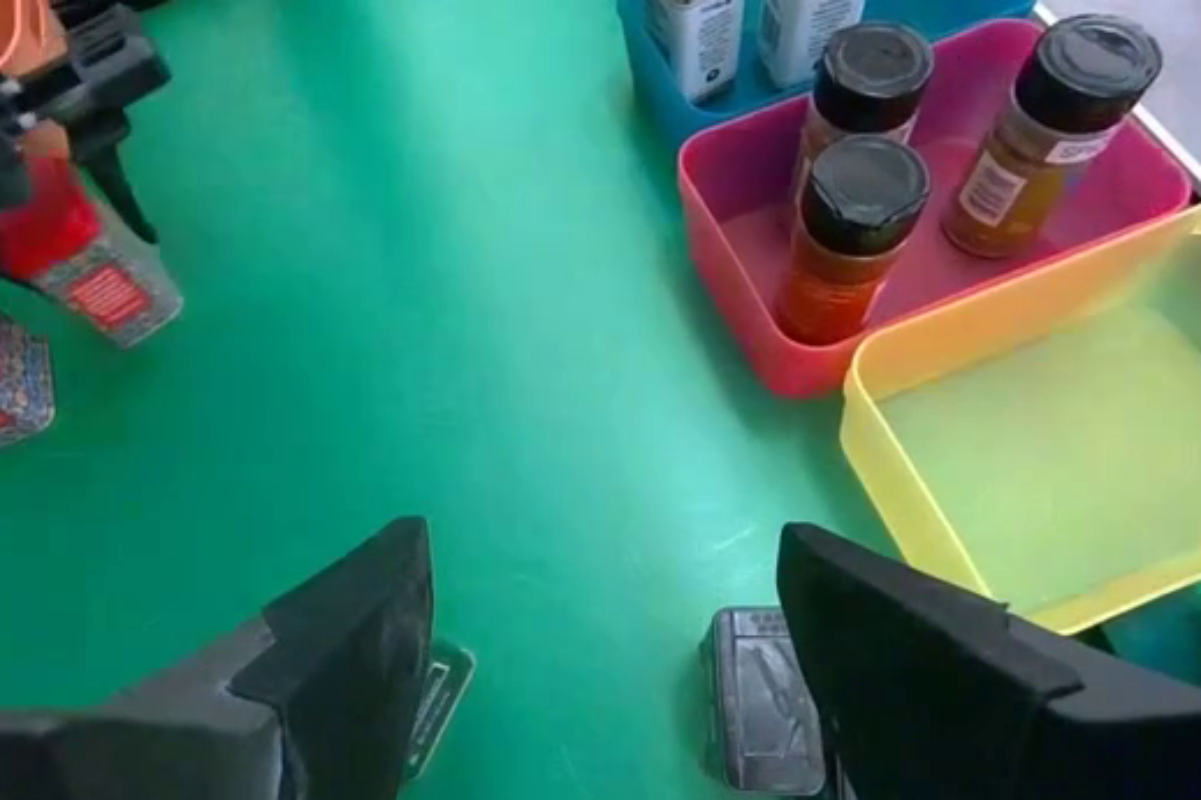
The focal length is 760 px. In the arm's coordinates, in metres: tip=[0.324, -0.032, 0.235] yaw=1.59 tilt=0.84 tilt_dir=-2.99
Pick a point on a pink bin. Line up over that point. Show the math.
Pink bin: at (1130, 188)
Going straight down, the gripper lands at: (645, 719)
Offset right in the image ≈ 0.226 m
Offset up in the image ≈ 0.212 m
Image right, in the arm's axes = (cos(yaw), sin(yaw)) = (cos(1.59), sin(1.59)) = (-0.019, 1.000)
Image up, in the arm's axes = (-sin(yaw), cos(yaw)) = (-1.000, -0.019)
Move = offset right × image right + offset up × image up = 0.226 × (-0.019, 1.000) + 0.212 × (-1.000, -0.019) = (-0.216, 0.222) m
New position = tip + move = (0.324, -0.032) + (-0.216, 0.222) = (0.108, 0.190) m
Distance to move = √((-0.216)² + 0.222²) = 0.310 m
Already lined up (within 0.02 m)? 0.310 ≥ 0.02, so no
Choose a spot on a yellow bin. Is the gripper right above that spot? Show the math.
Yellow bin: at (1058, 420)
Going straight down, the gripper lands at: (645, 719)
Offset right in the image ≈ 0.196 m
Offset up in the image ≈ 0.126 m
Image right, in the arm's axes = (cos(yaw), sin(yaw)) = (cos(1.59), sin(1.59)) = (-0.019, 1.000)
Image up, in the arm's axes = (-sin(yaw), cos(yaw)) = (-1.000, -0.019)
Move = offset right × image right + offset up × image up = 0.196 × (-0.019, 1.000) + 0.126 × (-1.000, -0.019) = (-0.130, 0.194) m
New position = tip + move = (0.324, -0.032) + (-0.130, 0.194) = (0.194, 0.162) m
Distance to move = √((-0.130)² + 0.194²) = 0.234 m
Lined up (within 0.02 m)? 0.234 ≥ 0.02, so no
